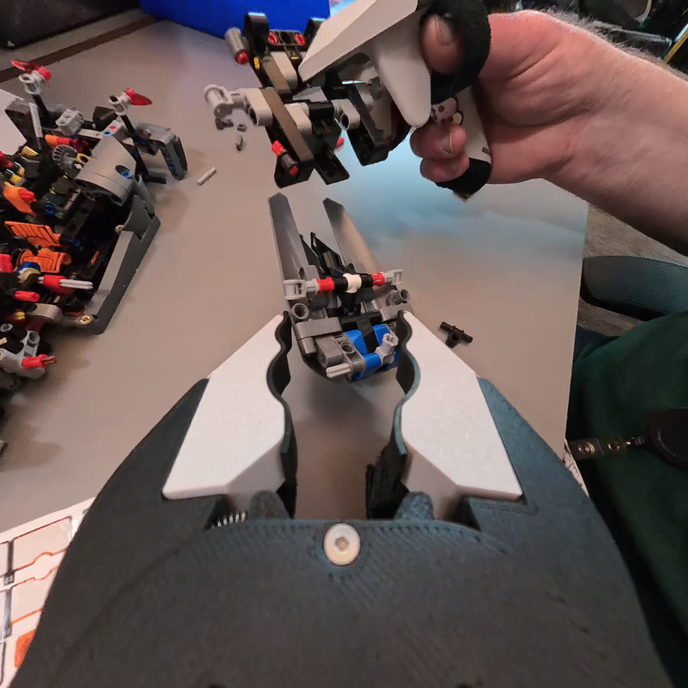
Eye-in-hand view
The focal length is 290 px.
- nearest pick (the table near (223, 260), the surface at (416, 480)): the surface at (416, 480)
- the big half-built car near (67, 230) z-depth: 7.1 inches
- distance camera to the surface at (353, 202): 10.3 inches
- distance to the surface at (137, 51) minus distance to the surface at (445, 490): 11.1 inches
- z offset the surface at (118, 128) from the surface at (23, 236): 2.0 inches
